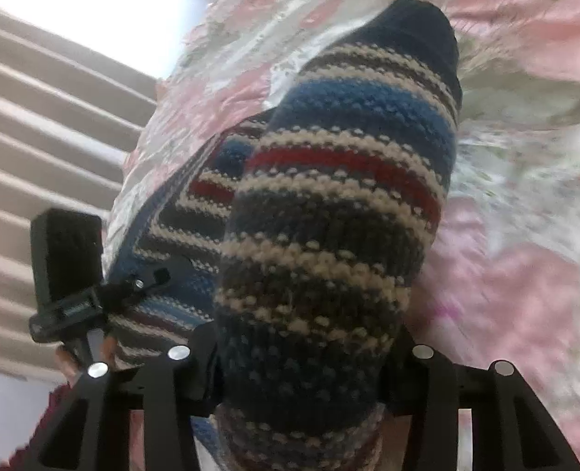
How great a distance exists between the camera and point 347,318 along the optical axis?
0.223ft

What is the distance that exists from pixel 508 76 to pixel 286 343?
233 mm

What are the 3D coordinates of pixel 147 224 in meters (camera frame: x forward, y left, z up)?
(0.194, 0.106, 0.007)

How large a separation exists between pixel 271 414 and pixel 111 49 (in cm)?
143.7

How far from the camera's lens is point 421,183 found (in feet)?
0.253

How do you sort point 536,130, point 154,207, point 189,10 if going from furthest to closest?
point 189,10, point 154,207, point 536,130

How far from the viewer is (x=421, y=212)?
7.7 centimetres

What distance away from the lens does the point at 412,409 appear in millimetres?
65

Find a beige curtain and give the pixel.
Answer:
[21,117]

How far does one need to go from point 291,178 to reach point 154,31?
152.2cm

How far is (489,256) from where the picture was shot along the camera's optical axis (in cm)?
14.6

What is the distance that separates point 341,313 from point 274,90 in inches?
13.03

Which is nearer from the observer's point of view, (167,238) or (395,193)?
(395,193)

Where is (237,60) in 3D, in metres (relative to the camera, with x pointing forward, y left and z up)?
(0.442, 0.098, 0.313)

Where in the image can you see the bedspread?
(556, 47)

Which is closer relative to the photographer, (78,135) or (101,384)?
(101,384)

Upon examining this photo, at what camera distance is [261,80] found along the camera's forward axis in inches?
14.02

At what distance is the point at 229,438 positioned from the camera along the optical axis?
0.078 metres

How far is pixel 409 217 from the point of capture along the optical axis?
0.074 metres
